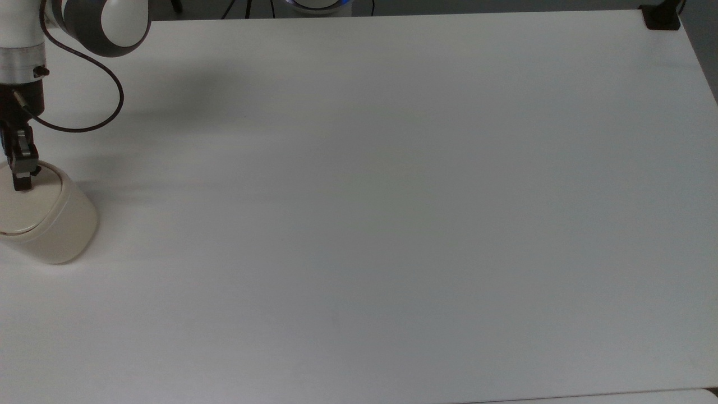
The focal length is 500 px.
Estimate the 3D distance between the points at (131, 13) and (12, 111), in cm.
20.9
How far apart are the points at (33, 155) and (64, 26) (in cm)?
18.0
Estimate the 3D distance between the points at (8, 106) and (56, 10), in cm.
14.2
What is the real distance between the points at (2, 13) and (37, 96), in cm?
11.9
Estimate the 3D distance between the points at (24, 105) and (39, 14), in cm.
11.9
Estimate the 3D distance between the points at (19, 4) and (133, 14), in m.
0.124
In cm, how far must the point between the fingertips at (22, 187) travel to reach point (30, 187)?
1.1
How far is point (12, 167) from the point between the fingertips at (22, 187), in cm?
5.9
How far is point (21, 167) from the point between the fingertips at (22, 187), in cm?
6.1
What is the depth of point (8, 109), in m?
0.652
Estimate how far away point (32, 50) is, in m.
0.632
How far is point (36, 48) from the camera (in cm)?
63.6
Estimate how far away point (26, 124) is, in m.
0.675
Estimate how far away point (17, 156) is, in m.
0.668
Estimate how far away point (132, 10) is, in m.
0.621
